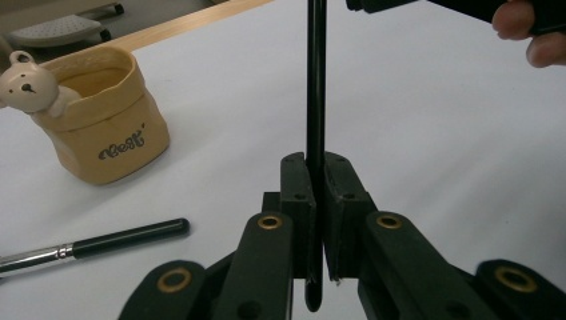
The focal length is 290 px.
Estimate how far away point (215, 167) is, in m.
0.242
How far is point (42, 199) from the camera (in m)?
0.228
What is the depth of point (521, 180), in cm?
22.1
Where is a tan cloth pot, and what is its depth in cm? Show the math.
Pixel: (108, 134)
Edge pixels: (68, 56), (125, 175)
Apparent size = sqrt((125 - 68)^2 + (175 - 56)^2) = 132 px
Physical size: about 9.8 cm
Depth = focal length * physical size / apparent size = 290 * 9.8 / 132 = 21.5 cm
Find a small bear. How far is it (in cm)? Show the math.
Pixel: (32, 92)
Edge pixels: (19, 108), (48, 72)
Apparent size = sqrt((48 - 19)^2 + (108 - 72)^2) = 46 px
Physical size: about 2.6 cm
Depth = focal length * physical size / apparent size = 290 * 2.6 / 46 = 16.4 cm
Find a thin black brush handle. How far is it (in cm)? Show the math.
Pixel: (91, 247)
Edge pixels: (74, 251), (188, 225)
Apparent size = sqrt((188 - 74)^2 + (251 - 225)^2) = 117 px
Physical size: about 7.4 cm
Depth = focal length * physical size / apparent size = 290 * 7.4 / 117 = 18.3 cm
